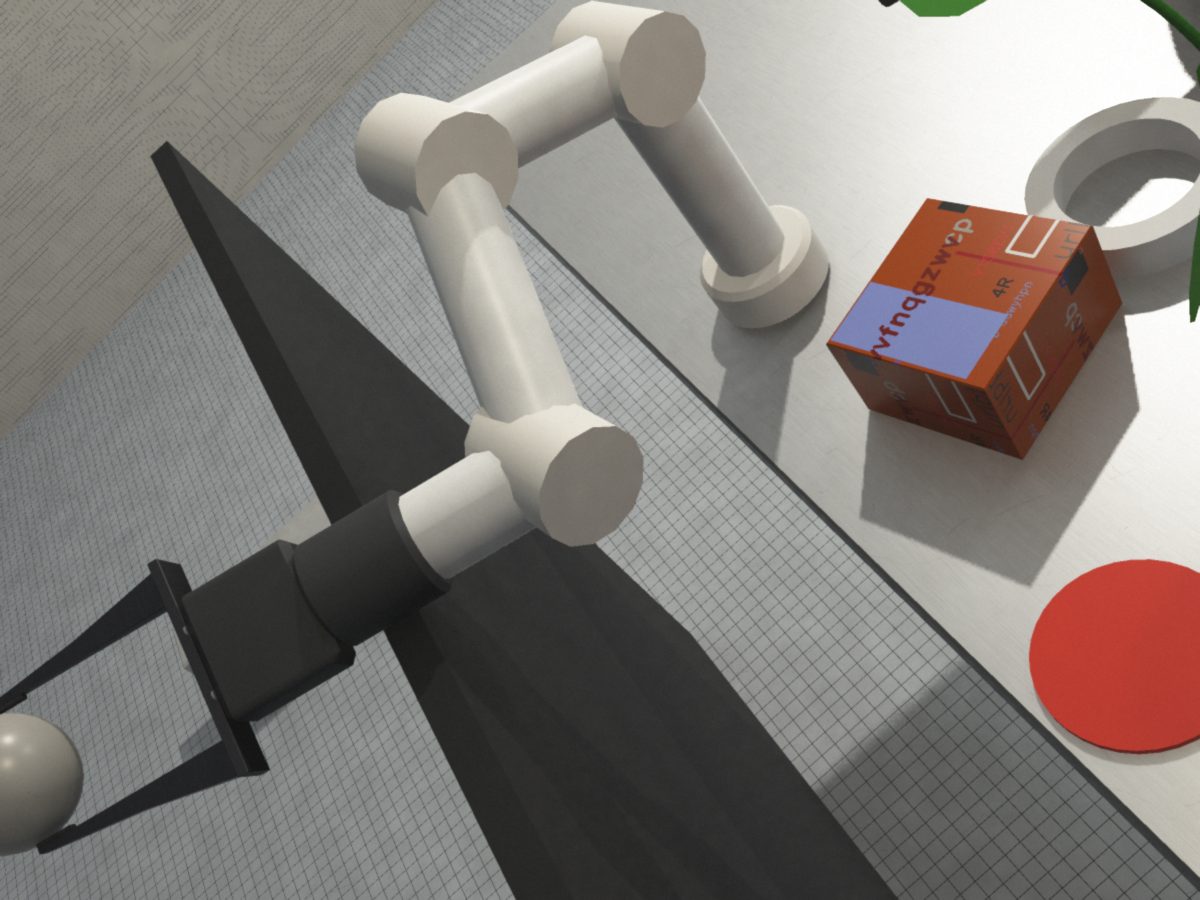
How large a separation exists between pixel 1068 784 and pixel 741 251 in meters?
0.891

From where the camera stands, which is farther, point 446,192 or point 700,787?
point 700,787

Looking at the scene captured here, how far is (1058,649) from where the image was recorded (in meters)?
0.567

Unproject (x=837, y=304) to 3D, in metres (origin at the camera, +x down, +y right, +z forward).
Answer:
(-0.088, 0.144, 0.763)

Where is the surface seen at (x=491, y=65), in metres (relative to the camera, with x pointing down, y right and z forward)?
(-0.356, -0.101, 1.164)

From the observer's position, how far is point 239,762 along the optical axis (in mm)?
572

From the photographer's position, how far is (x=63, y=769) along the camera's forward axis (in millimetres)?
597

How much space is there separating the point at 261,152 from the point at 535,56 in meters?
2.320

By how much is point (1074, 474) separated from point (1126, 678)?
113mm

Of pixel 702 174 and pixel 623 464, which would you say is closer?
pixel 623 464

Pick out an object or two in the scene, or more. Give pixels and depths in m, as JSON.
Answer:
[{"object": "coaster", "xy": [1123, 656], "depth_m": 0.549}, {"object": "box", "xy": [978, 323], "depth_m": 0.616}]

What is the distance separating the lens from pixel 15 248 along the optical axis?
305.7 cm

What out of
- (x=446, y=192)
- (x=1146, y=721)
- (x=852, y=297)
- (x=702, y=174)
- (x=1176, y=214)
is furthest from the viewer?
(x=852, y=297)

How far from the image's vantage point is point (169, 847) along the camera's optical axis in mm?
2067

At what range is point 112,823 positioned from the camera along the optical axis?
1.930 ft

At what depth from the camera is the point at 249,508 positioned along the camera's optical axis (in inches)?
97.85

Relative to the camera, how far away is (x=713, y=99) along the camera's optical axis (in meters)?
0.948

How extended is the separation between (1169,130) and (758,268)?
0.775 feet
